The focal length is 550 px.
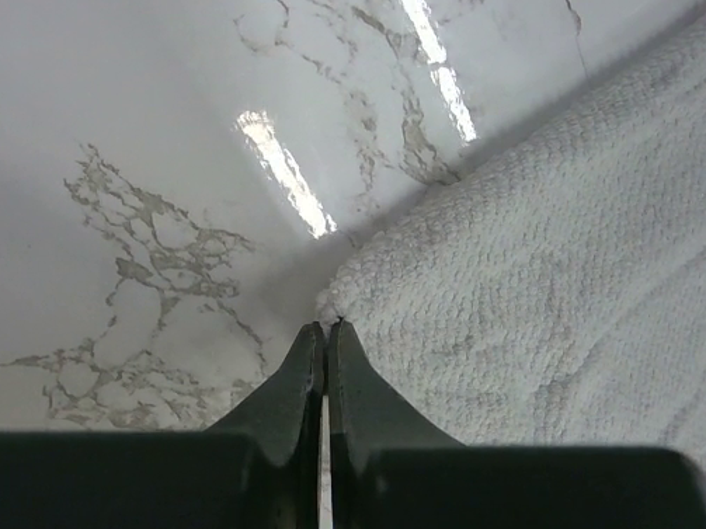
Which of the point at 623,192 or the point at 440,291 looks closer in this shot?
the point at 440,291

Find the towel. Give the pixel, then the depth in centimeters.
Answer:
(577,247), 20.7 centimeters

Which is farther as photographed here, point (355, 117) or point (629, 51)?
point (629, 51)

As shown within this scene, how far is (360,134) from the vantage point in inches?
6.17

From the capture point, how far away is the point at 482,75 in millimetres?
172

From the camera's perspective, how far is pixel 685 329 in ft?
0.844

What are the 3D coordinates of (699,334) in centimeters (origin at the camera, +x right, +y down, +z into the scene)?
(16.4, 3.3, 26.4)

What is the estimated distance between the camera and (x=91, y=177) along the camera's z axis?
0.413 ft

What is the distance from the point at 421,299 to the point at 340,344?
6.0 cm

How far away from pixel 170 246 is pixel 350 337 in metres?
0.052

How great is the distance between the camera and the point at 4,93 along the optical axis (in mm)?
113

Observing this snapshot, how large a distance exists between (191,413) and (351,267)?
0.062m

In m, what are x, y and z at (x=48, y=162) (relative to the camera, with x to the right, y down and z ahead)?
(-0.069, -0.023, 0.121)

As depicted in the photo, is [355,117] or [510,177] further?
[510,177]

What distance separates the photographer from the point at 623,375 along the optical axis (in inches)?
9.56

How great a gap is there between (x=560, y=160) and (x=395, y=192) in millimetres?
64

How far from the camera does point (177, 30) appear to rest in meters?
0.126

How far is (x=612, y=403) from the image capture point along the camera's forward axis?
0.244 metres
